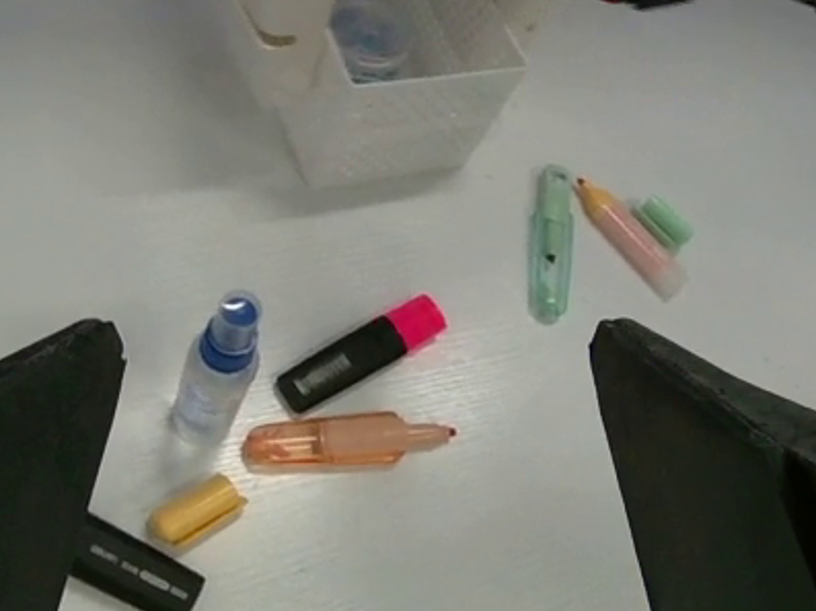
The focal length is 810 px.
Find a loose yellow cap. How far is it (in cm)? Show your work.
Location: (196, 513)
Edges: (153, 539), (237, 488)
Size in the image = √((237 - 153)² + (539 - 488)²) = 98 px
Actual size ≈ 4.4 cm
Distance from the camera = focal length × actual size / size in the image = 810 × 4.4 / 98 = 36.4 cm
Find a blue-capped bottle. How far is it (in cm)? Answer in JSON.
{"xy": [216, 369], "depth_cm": 33.4}
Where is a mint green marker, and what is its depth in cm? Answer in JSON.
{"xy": [547, 241], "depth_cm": 53.6}
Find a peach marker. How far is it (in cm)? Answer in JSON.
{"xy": [625, 237], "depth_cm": 55.8}
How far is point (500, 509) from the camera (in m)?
0.438
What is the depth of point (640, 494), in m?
0.125
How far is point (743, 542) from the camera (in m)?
0.089
